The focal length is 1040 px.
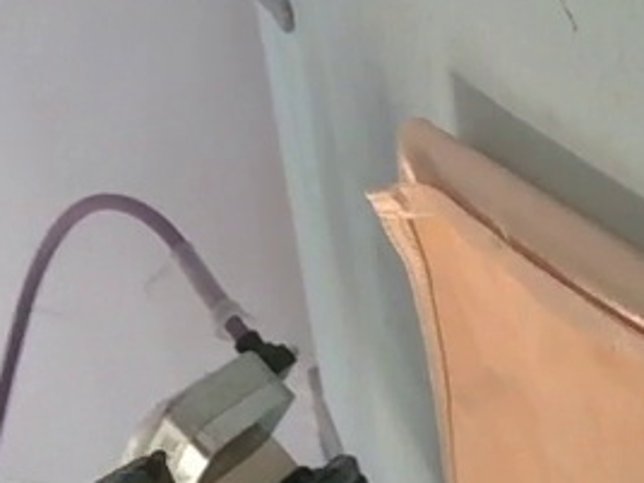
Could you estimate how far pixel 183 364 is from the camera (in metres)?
0.94

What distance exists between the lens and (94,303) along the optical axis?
90.9cm

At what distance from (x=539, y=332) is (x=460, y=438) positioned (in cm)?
8.6

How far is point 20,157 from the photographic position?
0.85 metres

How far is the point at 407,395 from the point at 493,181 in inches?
9.70

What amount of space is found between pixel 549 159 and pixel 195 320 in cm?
72.7

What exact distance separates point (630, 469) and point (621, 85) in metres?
0.08

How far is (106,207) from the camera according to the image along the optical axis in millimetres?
878

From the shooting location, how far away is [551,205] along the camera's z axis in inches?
8.16

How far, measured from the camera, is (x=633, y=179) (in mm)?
183

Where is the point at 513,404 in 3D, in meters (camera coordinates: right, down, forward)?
(0.050, 0.042, 0.264)

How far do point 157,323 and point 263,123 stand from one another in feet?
0.65

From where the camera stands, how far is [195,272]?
878mm

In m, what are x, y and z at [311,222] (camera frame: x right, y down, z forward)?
(-0.005, -0.012, 0.716)

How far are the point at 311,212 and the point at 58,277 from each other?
28.5cm

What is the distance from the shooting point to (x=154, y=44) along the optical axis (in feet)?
2.73

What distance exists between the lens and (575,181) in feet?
0.68

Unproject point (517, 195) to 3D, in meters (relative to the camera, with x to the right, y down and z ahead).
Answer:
(0.042, -0.010, 0.220)
